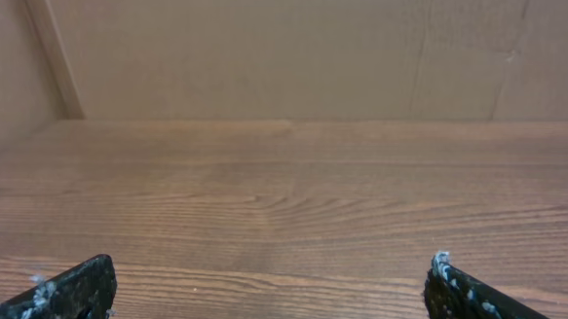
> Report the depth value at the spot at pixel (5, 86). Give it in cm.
Maybe 55.7 centimetres.
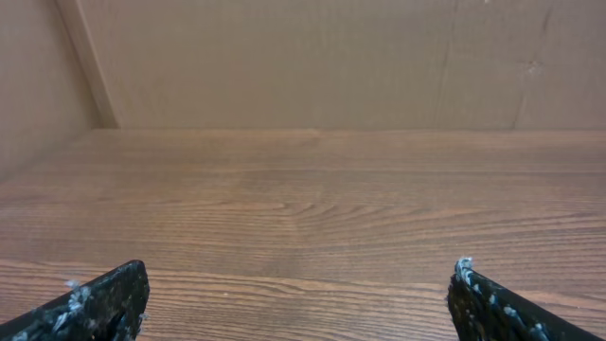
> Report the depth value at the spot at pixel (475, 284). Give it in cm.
Maybe 8.3 centimetres.
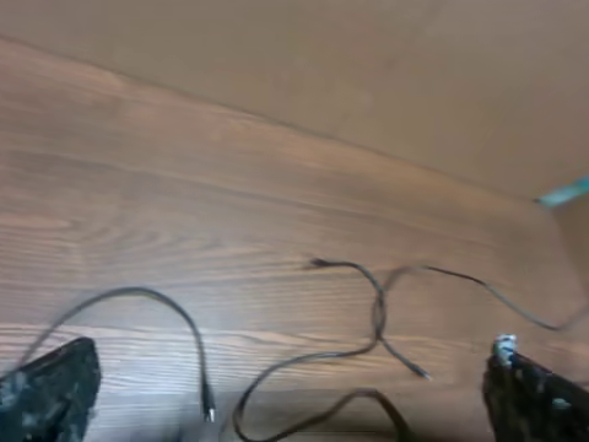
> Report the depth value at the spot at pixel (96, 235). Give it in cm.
Maybe 47.8 centimetres.
